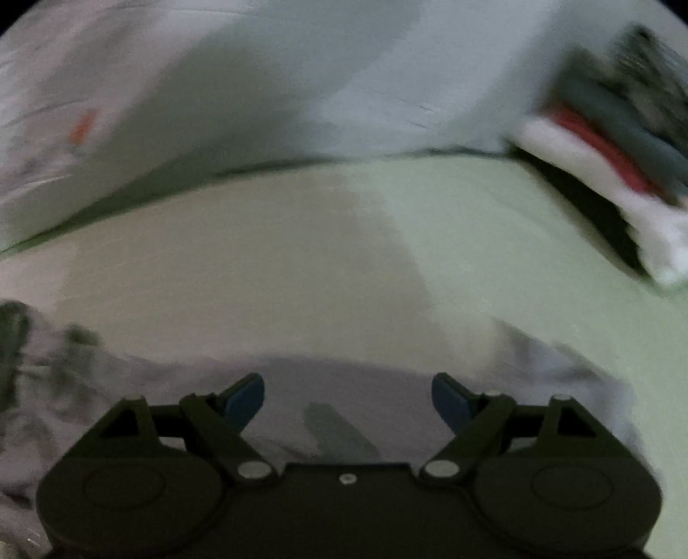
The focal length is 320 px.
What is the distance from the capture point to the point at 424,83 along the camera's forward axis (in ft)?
1.015

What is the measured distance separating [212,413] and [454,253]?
23.0 centimetres

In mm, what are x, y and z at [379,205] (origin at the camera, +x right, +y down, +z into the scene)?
(28, -90, 302)

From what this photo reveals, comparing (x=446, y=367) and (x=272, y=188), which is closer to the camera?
(x=446, y=367)

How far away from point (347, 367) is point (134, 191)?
390 millimetres

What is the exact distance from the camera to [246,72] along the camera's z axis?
268 mm

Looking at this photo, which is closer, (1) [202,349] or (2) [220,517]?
(2) [220,517]

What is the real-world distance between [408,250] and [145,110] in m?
0.332

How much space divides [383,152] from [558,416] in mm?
373

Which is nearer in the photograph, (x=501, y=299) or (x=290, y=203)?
(x=501, y=299)

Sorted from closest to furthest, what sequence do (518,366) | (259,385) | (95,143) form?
(259,385) → (518,366) → (95,143)

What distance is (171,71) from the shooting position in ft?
0.770

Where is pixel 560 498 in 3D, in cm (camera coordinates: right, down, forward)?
(3.7, 3.6, 3.9)

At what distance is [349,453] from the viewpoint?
0.160 metres

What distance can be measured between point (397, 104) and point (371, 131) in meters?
0.048

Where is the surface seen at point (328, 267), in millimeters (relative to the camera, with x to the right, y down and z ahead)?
(-17, -24, 253)

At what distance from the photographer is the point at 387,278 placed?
244mm

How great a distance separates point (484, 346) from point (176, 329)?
0.737 feet

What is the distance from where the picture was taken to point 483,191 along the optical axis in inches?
12.58

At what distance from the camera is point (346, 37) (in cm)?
25.6

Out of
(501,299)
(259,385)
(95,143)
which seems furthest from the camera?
(95,143)

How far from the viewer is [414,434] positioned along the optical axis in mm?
166

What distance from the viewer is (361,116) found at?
0.342 m
